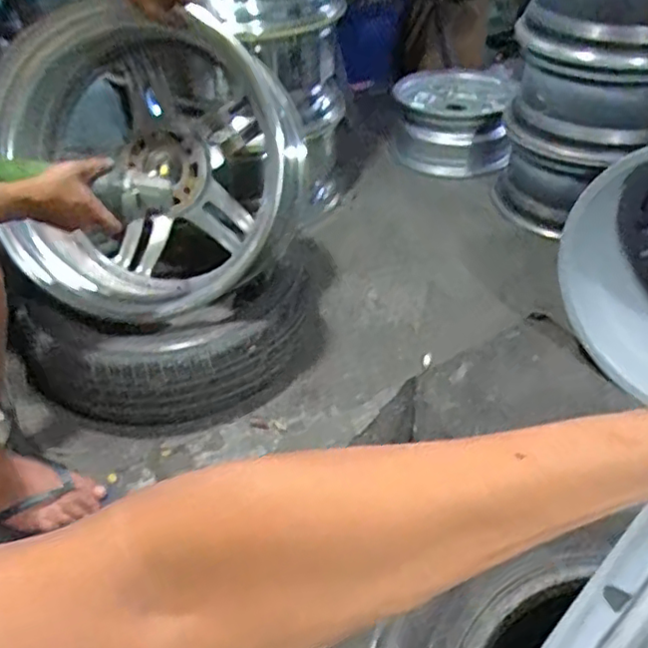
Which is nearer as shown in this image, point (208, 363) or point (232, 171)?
point (208, 363)

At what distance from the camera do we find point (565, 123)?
150.1cm

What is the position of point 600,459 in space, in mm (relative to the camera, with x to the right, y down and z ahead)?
(113, 55, 266)

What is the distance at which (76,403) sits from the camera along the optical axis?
110.6 centimetres

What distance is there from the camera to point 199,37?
1.182 metres

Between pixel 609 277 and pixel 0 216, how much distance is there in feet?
3.278

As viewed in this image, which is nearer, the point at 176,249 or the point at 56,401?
the point at 56,401

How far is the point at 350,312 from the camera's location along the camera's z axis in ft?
4.483

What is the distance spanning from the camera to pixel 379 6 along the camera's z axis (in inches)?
72.42

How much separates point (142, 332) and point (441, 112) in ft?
3.529

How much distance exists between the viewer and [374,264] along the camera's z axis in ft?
4.779

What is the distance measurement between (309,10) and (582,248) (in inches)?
26.78

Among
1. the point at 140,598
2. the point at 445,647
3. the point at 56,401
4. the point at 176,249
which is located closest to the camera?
the point at 140,598

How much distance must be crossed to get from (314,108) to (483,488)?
1.444m

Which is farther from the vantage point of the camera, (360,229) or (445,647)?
(360,229)

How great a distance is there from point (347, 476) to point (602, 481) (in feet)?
0.348

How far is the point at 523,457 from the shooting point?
0.866 ft

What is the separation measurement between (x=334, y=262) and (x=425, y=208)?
30.6 cm

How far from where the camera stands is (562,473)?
0.867 ft

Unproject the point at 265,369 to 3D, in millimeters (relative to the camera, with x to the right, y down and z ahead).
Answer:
(-98, 76, 1091)

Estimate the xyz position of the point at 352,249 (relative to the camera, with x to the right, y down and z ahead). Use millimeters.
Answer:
(66, -172, 1502)

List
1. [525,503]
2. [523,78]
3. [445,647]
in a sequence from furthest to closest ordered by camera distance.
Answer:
[523,78]
[445,647]
[525,503]

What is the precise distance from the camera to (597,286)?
3.829 feet
